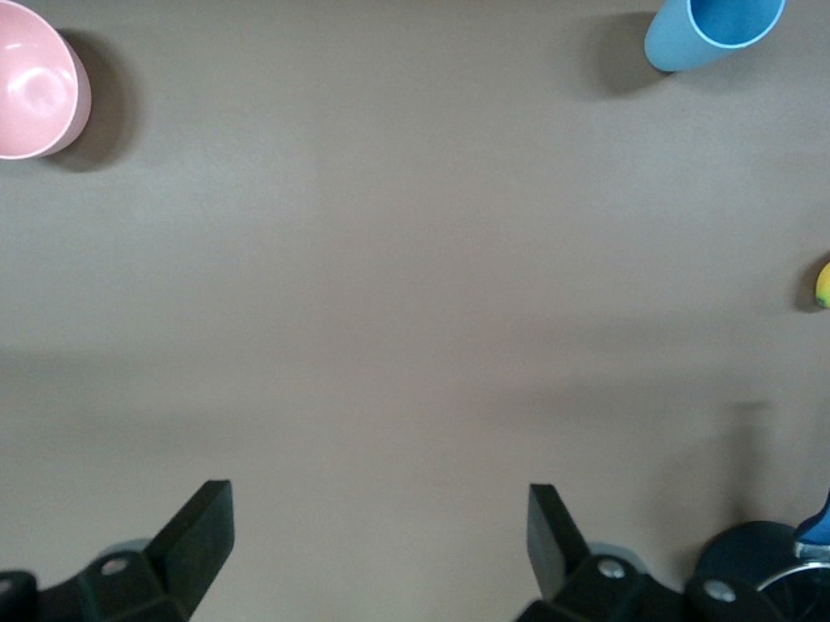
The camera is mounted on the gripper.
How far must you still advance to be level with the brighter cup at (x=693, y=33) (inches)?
Estimated 10.4 inches.
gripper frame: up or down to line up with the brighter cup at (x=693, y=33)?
Go up.
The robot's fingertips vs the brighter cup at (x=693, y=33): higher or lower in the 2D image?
In the 2D image, the robot's fingertips appear lower than the brighter cup at (x=693, y=33).
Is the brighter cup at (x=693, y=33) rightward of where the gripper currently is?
Yes
